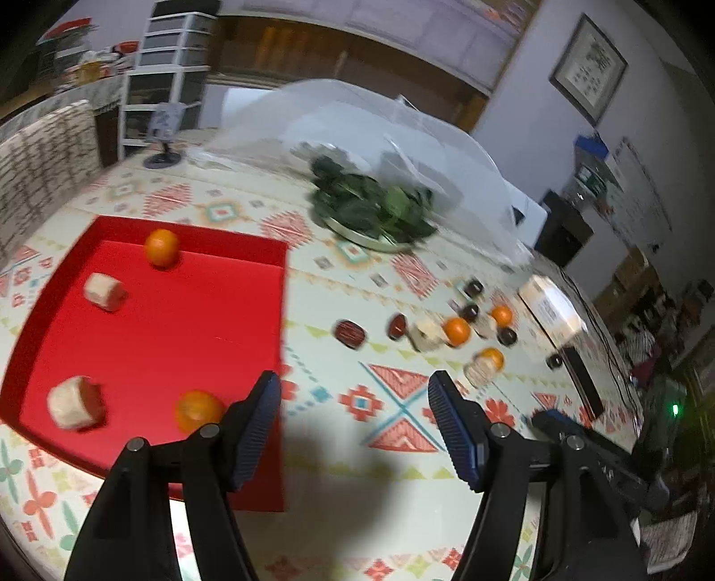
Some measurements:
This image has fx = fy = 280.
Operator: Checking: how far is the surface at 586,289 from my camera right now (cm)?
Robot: 200.4 cm, roughly.
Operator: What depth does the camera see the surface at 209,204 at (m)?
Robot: Roughly 0.323 m.
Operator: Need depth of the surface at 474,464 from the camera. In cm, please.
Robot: It's roughly 6.4 cm from the lens.
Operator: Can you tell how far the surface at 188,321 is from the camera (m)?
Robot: 0.205 m or so.
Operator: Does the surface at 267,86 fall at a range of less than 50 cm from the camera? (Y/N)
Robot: N
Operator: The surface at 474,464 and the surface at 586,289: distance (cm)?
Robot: 298.3 cm or so.
